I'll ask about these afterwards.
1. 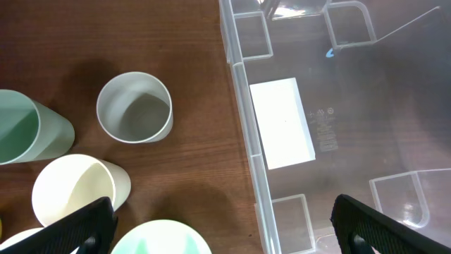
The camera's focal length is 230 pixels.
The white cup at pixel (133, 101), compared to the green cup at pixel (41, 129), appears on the right side in the image.
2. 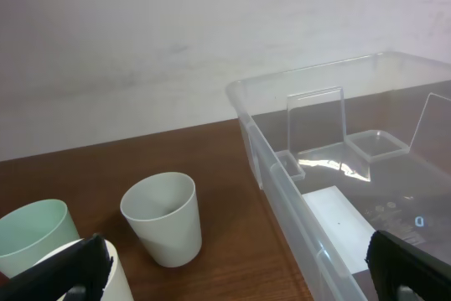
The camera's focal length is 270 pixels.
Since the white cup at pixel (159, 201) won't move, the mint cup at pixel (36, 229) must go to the right in the image to meet it.
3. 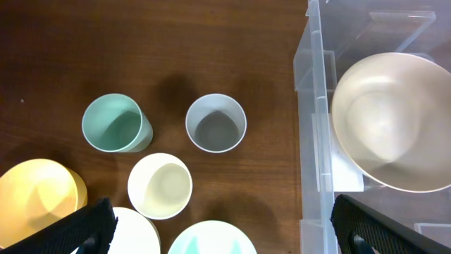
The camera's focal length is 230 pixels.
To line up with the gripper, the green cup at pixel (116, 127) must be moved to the right in this image.
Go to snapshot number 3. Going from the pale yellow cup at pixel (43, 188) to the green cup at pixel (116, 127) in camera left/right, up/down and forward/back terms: 10.7 cm to the right, 9.3 cm up and 1.2 cm forward.
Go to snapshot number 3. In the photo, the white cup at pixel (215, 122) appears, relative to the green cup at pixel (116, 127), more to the right.
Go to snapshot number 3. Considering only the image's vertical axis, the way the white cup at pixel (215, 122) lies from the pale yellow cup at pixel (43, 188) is up.
